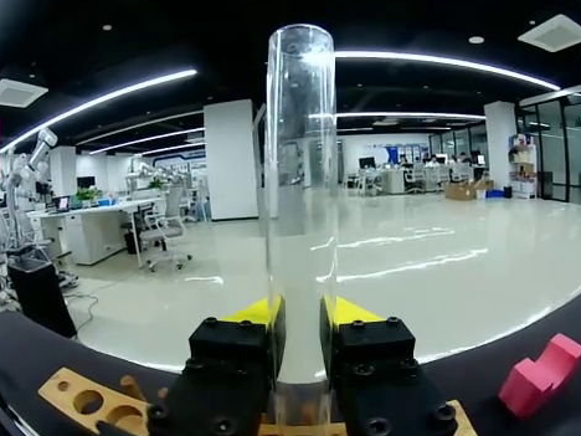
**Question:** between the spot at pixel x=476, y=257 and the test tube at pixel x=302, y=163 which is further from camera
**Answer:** The spot at pixel x=476, y=257.

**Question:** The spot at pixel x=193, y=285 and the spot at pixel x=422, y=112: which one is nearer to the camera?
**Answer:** The spot at pixel x=193, y=285.

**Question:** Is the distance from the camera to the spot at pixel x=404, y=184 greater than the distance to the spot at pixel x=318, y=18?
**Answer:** Yes.

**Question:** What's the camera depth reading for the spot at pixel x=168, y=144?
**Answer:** Around 16.5ft.

